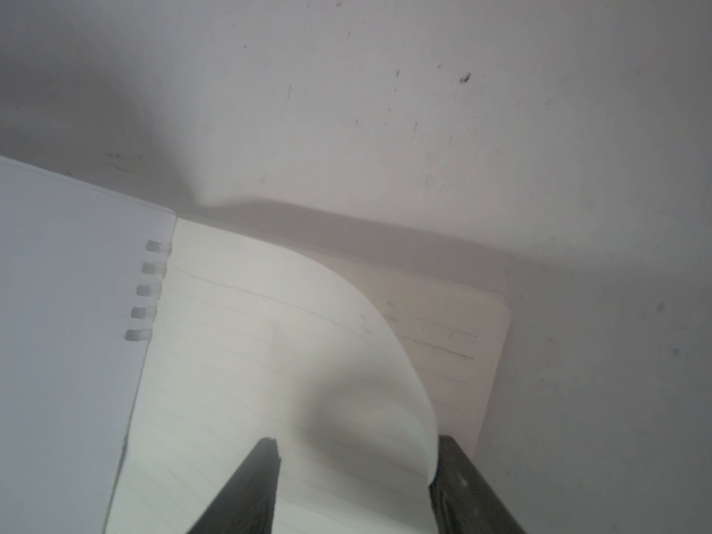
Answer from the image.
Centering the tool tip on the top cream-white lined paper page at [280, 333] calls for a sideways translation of 2.0cm to the left.
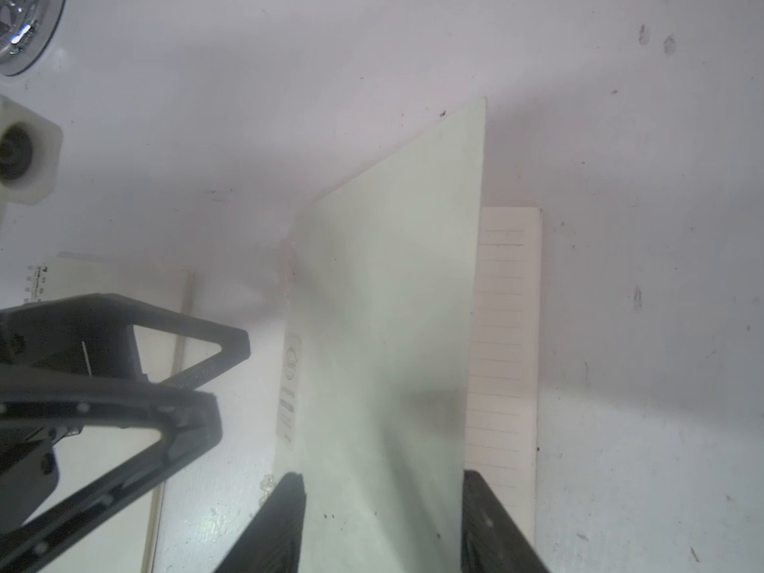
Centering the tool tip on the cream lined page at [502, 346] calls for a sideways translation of 7.4cm to the right.
